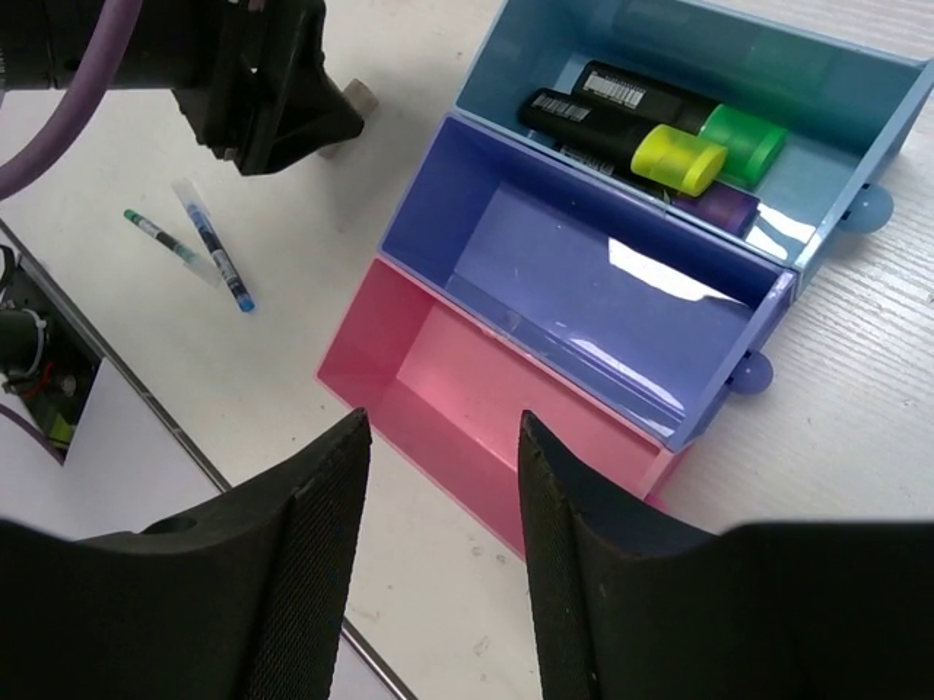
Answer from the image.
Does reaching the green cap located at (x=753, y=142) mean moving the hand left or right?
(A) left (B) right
(B) right
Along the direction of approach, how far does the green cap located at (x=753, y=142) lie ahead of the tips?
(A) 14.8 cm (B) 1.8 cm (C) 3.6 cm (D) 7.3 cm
(A) 14.8 cm
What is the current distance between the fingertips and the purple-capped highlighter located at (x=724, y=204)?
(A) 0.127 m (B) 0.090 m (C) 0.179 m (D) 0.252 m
(C) 0.179 m
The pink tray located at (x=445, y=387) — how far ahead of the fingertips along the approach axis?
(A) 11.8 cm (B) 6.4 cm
(A) 11.8 cm
